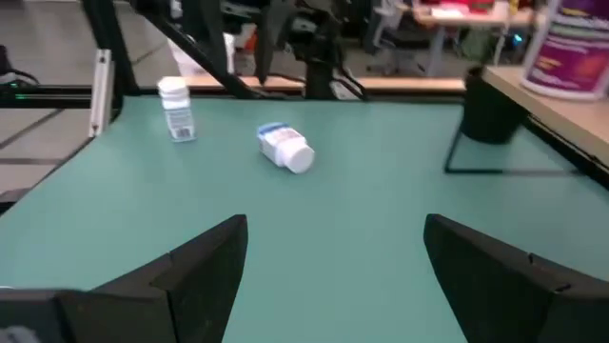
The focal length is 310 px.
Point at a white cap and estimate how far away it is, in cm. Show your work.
Location: (297, 152)
Endpoints: (284, 143), (308, 167)
Size in pixels = √((308 - 284)² + (167 - 143)²) = 34 px
Actual size ≈ 4.5 cm
Depth = focal length · actual size / size in pixels = 310 · 4.5 / 34 = 41.0 cm
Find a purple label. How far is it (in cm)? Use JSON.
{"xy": [572, 60], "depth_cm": 24.2}
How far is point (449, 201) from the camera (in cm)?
37.3
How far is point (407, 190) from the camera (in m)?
0.39
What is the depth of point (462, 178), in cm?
41.2
